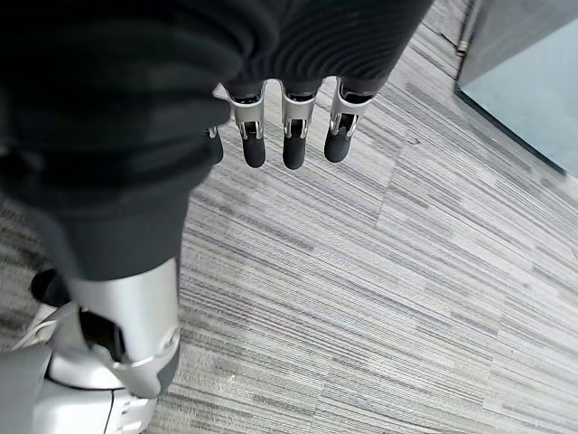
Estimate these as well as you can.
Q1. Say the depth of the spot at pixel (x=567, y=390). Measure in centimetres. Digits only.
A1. 85.7

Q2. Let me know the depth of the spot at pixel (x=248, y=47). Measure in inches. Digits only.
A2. 2.4

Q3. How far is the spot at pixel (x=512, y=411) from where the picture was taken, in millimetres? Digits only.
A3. 776

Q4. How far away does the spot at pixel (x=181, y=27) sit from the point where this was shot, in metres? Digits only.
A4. 0.047

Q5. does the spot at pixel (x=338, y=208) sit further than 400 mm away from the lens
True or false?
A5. True

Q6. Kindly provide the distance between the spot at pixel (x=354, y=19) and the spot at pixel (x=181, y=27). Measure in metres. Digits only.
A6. 0.051

